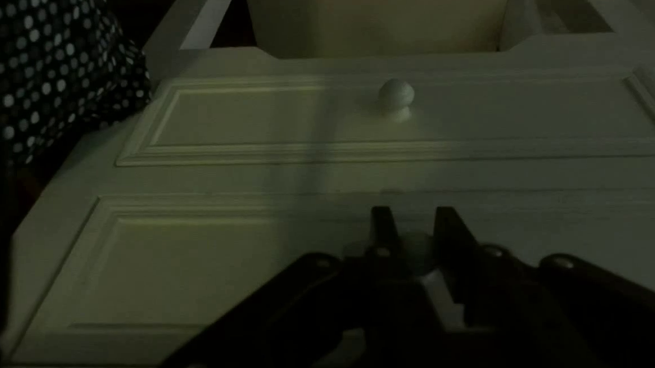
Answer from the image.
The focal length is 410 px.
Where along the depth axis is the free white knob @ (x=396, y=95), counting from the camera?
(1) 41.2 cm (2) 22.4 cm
2
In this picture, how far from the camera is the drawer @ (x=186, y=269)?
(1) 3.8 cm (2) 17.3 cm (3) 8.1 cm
2
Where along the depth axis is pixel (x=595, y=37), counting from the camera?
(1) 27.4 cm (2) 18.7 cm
1
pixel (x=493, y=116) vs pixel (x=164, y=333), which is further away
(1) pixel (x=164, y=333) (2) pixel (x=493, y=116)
2
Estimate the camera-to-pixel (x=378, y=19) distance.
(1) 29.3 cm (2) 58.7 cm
2
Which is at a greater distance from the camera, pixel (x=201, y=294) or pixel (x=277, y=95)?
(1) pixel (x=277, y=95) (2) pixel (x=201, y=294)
1
